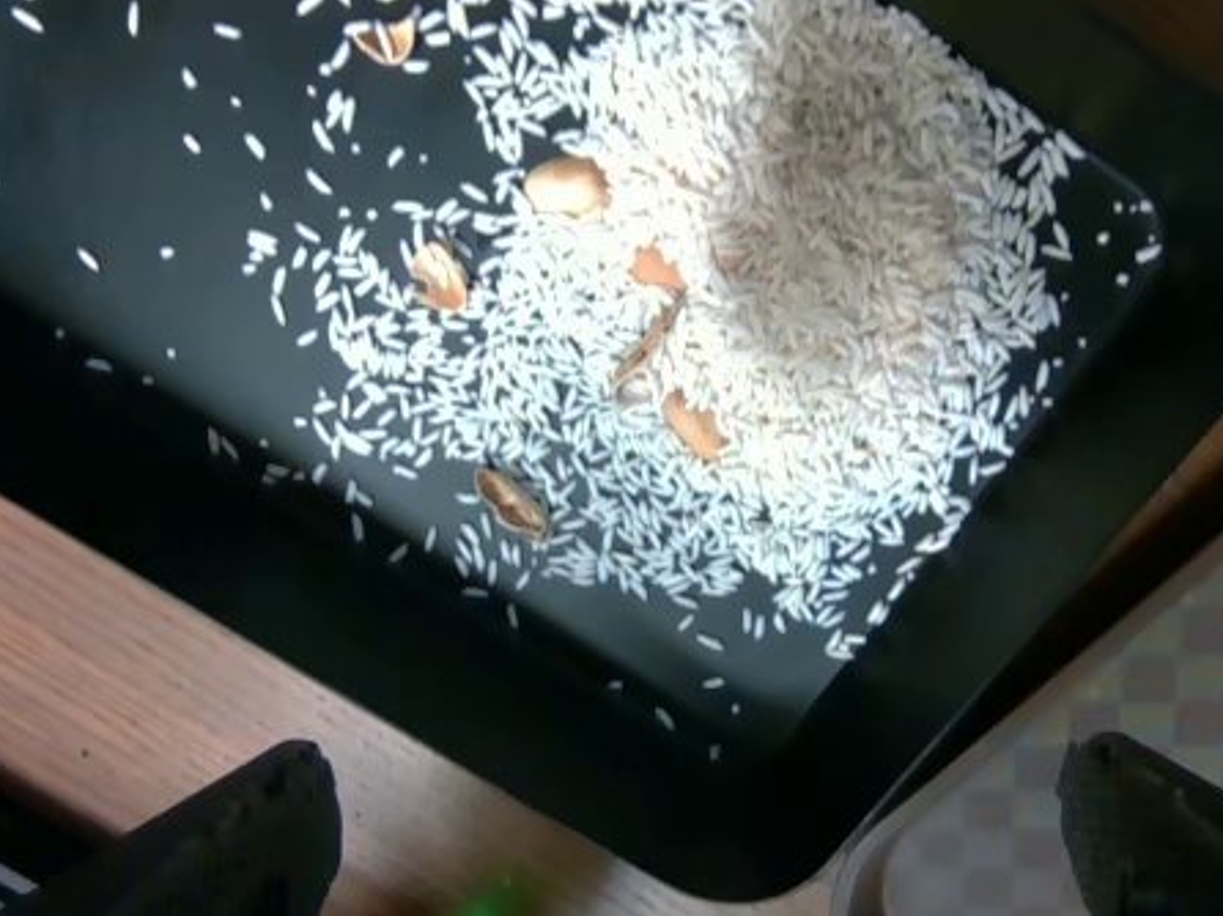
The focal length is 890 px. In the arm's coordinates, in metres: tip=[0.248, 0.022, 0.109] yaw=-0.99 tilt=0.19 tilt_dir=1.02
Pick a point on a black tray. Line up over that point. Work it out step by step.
Black tray: at (1221, 250)
Spot straight below the gripper: (729, 474)
Offset right in the image ≈ 0.095 m
Offset up in the image ≈ 0.052 m
Image right, in the arm's axes = (cos(yaw), sin(yaw)) = (cos(-0.99), sin(-0.99)) = (0.549, -0.836)
Image up, in the arm's axes = (-sin(yaw), cos(yaw)) = (0.836, 0.549)
Move = offset right × image right + offset up × image up = 0.095 × (0.549, -0.836) + 0.052 × (0.836, 0.549) = (0.096, -0.051) m
Target = tip + move = (0.248, 0.022) + (0.096, -0.051) = (0.344, -0.029) m
Length of the move = √(0.096² + (-0.051)²) = 0.109 m
Lined up to begin with (within 0.02 m)? 0.109 ≥ 0.02, so no
